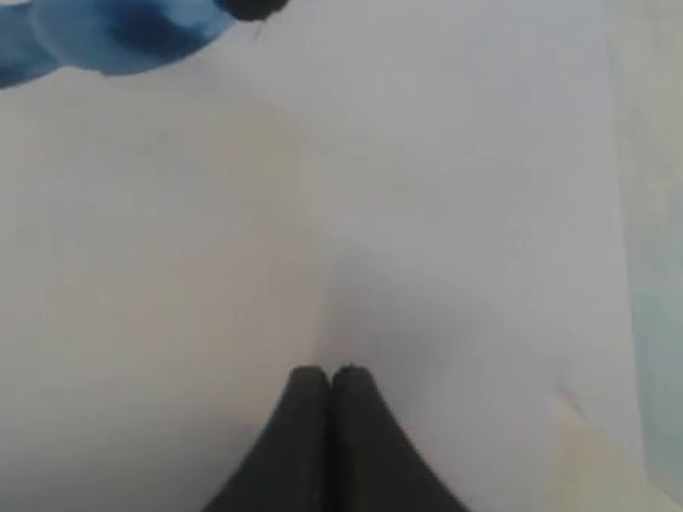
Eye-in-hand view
Tell me: the spot at pixel column 485, row 62 or the spot at pixel column 290, row 389, which is nearer the camera?
Answer: The spot at pixel column 290, row 389.
Compare the depth of the spot at pixel column 598, row 178 and the spot at pixel column 58, row 493; which is closer to the camera?
Answer: The spot at pixel column 58, row 493.
Depth estimate for the spot at pixel column 326, row 339, please.
Answer: 0.137 m.
How much farther away does the spot at pixel column 608, row 63 sit than the spot at pixel column 419, row 219?
Answer: 0.027 m.
